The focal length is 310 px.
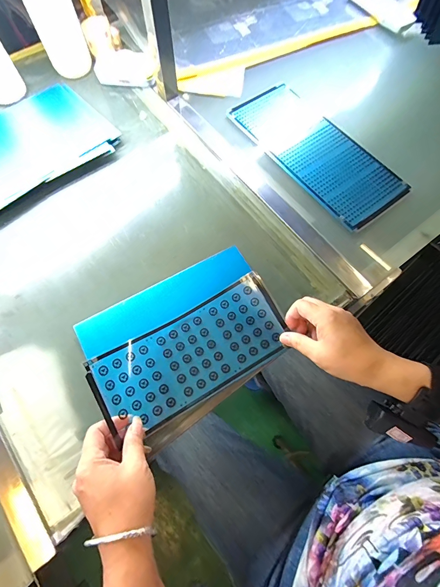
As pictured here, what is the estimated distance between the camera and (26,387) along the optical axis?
1.295 ft

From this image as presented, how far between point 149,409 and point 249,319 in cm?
17.1

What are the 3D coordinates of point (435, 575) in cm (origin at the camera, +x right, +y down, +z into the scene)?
(12.7, 16.7, 18.1)

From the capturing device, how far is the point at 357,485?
0.379m

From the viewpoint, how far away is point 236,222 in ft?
1.591

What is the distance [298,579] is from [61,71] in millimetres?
859

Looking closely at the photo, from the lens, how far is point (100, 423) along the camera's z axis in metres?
0.332

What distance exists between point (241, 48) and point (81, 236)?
0.501 metres

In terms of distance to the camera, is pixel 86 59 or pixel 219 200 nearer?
pixel 219 200

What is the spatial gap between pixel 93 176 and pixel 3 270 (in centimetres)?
20.0

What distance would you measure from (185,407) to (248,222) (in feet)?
0.946

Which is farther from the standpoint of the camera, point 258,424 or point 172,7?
point 258,424

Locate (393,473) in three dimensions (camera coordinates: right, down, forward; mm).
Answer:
(215, 222, 379)

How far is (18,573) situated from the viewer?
1.044ft

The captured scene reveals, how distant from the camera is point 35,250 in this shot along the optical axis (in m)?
0.458

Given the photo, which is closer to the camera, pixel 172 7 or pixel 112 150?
pixel 112 150

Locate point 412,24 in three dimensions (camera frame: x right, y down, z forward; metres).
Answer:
(0.385, -0.539, 0.614)

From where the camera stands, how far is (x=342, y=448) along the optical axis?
481mm

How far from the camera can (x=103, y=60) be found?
57.2 cm

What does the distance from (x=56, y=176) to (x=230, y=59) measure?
404 mm

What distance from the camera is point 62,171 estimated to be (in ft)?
1.640

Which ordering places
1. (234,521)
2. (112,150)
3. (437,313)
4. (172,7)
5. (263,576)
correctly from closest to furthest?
(263,576) < (234,521) < (112,150) < (172,7) < (437,313)

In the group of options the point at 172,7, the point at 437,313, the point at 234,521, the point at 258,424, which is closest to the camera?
the point at 234,521
